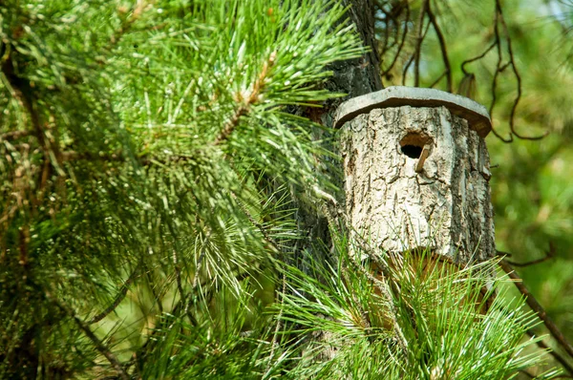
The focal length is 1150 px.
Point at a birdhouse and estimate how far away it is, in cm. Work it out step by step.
Location: (418, 171)
Endpoints: (374, 93), (468, 261)
Size in the image = √((468 - 374)² + (261 - 93)²) = 193 px
True size ≈ 25.0 cm
Distance from the camera = focal length · true size / size in the image = 1150 · 25.0 / 193 = 149.0 cm
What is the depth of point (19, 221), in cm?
115.6
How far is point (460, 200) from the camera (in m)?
1.487
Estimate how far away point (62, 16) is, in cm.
112.4
